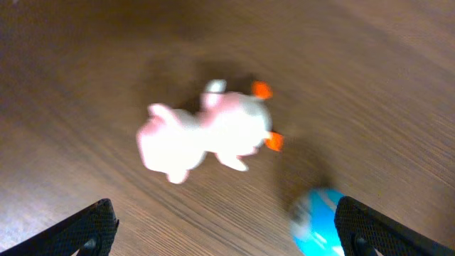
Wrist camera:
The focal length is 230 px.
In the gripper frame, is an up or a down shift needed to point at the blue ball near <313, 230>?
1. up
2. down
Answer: 2
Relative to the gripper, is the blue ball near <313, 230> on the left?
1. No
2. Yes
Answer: 1
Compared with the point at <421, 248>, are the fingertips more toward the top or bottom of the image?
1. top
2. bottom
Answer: 1
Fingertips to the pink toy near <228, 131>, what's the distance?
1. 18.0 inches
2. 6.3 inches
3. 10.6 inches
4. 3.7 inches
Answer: 4
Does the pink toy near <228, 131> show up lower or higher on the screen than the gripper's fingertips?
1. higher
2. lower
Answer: 1
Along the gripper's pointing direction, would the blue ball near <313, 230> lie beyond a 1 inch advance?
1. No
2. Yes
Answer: 2
